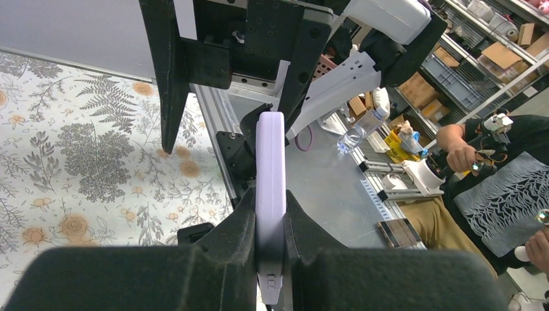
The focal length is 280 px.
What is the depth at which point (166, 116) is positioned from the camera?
219 mm

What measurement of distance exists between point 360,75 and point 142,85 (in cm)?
44.7

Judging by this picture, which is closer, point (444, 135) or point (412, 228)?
point (412, 228)

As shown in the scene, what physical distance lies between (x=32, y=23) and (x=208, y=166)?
419 millimetres

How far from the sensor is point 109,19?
0.626 meters

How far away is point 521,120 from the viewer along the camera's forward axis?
0.980 metres

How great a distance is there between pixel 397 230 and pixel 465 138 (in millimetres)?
526

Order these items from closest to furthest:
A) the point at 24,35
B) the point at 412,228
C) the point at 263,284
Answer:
1. the point at 263,284
2. the point at 24,35
3. the point at 412,228

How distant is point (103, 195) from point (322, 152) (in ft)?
1.919

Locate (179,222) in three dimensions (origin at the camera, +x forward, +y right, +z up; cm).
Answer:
(43.9, -15.2, -10.1)

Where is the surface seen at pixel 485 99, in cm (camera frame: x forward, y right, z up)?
(307.3, 233.8, 65.8)

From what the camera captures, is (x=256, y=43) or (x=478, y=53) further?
(x=478, y=53)

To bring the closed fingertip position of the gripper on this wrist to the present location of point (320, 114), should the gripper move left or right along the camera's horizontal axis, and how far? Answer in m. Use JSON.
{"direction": "right", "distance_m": 0.081}

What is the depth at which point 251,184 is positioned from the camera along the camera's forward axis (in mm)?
563

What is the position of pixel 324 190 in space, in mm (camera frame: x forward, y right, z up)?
(710, 124, -83)

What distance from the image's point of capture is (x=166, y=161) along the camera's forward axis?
50.0 centimetres

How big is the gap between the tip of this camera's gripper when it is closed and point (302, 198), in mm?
501

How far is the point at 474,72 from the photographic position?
3.209 meters

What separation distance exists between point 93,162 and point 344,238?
20.31 inches

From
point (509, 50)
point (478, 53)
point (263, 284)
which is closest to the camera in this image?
point (263, 284)

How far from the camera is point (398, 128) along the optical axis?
3.445 metres

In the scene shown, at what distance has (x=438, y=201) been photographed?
1093 millimetres

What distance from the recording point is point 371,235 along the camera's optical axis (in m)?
0.700

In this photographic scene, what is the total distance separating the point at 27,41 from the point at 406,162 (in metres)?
1.124

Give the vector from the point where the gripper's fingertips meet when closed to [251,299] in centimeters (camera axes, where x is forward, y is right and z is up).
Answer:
(-5.6, -0.6, -2.9)

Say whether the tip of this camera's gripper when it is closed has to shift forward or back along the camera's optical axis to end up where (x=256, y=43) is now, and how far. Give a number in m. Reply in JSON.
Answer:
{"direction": "forward", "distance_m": 0.064}

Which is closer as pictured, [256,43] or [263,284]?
[263,284]
